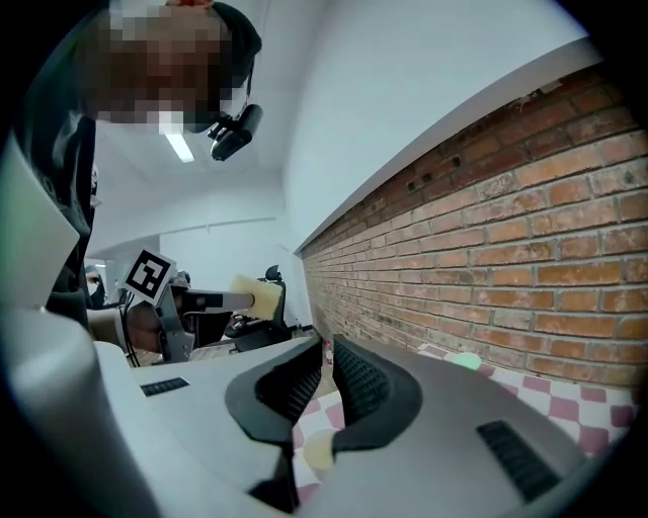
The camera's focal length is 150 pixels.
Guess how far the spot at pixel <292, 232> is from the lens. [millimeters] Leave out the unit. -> 2357
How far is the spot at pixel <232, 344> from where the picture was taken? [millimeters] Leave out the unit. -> 2257
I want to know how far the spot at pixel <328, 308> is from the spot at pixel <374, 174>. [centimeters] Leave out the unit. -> 145.8
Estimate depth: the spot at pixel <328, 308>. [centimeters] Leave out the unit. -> 168.6
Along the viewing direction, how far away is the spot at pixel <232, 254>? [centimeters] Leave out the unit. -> 243.4
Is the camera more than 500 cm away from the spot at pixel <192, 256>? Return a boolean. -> False
